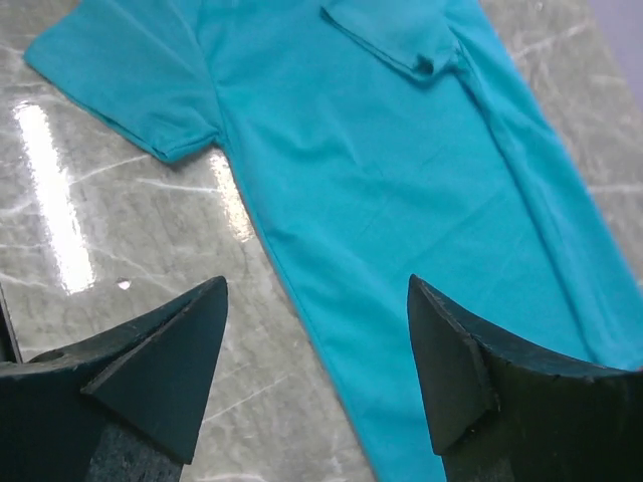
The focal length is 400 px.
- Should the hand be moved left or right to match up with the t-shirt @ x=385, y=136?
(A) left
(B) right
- B
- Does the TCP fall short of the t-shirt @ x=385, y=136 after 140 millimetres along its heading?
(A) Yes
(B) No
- A
